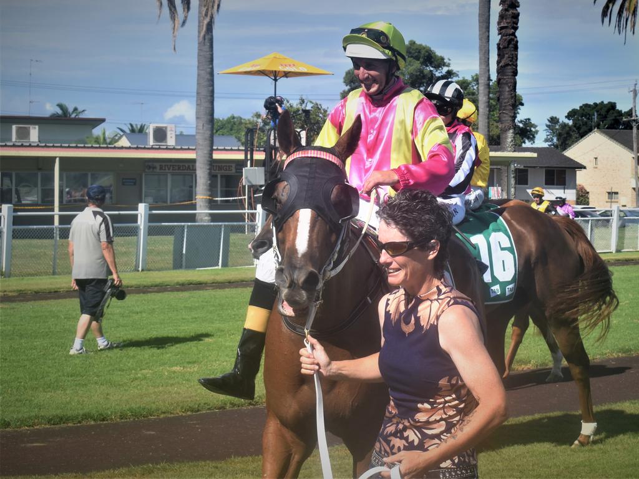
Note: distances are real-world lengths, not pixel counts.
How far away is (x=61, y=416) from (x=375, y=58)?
4.24 m

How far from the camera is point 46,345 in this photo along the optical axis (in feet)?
29.4

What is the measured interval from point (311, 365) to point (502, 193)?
1431 centimetres

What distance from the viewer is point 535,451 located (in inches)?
221

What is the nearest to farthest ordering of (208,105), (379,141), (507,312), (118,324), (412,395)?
(412,395)
(379,141)
(507,312)
(118,324)
(208,105)

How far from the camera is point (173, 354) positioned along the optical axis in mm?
8688

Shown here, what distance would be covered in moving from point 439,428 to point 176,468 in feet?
9.81

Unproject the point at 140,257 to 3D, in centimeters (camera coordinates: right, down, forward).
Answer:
(-410, 41, 1661)

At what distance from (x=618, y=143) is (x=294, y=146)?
57.4 meters

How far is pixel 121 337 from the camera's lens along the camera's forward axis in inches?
379

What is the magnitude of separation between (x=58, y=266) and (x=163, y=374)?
919 centimetres

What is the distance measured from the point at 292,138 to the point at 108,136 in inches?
2395

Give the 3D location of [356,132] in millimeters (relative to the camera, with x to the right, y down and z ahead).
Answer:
(174, -509, 3441)

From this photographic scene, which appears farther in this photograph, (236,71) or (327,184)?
(236,71)

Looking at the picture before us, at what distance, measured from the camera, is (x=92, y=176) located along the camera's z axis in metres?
33.1

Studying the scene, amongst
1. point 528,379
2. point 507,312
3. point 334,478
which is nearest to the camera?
point 334,478

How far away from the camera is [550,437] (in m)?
6.02

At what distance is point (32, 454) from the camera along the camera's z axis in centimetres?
527

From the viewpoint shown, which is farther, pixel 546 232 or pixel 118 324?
pixel 118 324

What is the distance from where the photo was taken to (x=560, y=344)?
616 centimetres

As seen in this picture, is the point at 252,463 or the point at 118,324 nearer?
the point at 252,463

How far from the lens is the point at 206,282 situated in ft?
49.1

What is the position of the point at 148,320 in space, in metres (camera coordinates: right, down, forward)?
(-2.57, 1.21, 10.84)
